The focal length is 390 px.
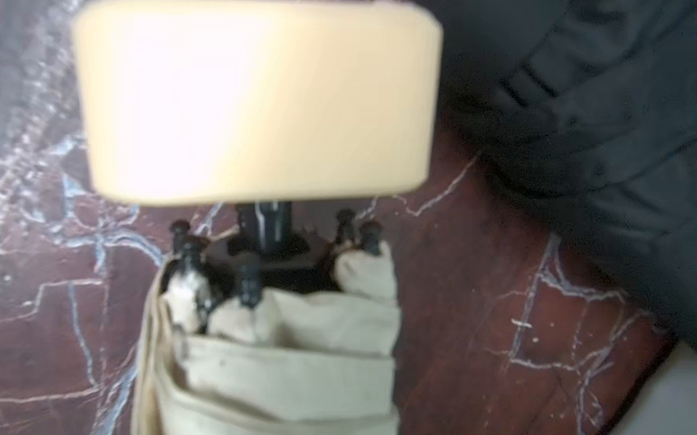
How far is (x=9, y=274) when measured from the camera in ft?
0.320

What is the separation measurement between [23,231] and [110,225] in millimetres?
24

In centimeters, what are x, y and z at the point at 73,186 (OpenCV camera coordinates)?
(-7.8, -0.9, 10.1)

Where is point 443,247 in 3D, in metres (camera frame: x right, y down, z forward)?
(0.031, 0.010, 0.144)

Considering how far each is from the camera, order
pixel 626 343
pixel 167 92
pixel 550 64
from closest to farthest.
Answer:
pixel 167 92
pixel 550 64
pixel 626 343

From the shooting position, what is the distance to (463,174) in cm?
14.2

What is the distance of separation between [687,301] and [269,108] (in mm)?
133

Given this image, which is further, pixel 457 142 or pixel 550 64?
pixel 457 142

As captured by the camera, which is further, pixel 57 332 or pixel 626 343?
pixel 626 343

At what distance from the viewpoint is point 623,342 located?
0.590 ft

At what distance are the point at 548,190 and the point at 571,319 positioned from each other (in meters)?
0.070

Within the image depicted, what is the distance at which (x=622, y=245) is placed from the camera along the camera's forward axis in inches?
4.85

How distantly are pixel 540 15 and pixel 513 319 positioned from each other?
99 mm

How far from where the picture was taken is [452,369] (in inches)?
6.07

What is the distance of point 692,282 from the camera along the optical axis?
124 millimetres

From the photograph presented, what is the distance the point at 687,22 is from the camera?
4.12 inches

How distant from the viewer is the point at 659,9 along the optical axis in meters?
0.103

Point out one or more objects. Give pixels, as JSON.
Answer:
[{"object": "beige umbrella", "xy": [270, 405]}]
